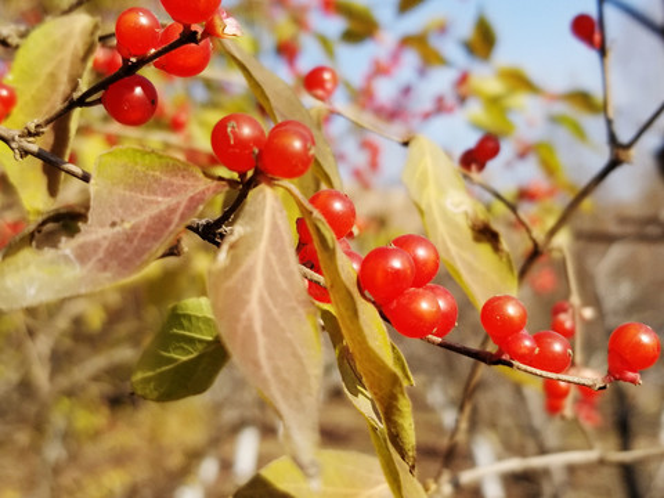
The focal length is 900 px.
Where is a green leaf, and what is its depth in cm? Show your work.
Position in the image: (271, 318)
Opposite edges: (249, 197), (307, 473)
Apparent size = √((307 − 249)² + (473 − 197)²) = 282 px
Physical size ≈ 3.1 cm
Depth = focal length × physical size ÷ apparent size = 900 × 3.1 ÷ 282 = 9.9 cm
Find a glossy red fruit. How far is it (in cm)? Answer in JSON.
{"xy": [238, 141], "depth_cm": 11.1}
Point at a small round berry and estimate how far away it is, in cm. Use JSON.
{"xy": [414, 313], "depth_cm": 11.7}
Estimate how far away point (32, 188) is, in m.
0.148
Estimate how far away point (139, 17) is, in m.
0.126
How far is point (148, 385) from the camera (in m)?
0.156
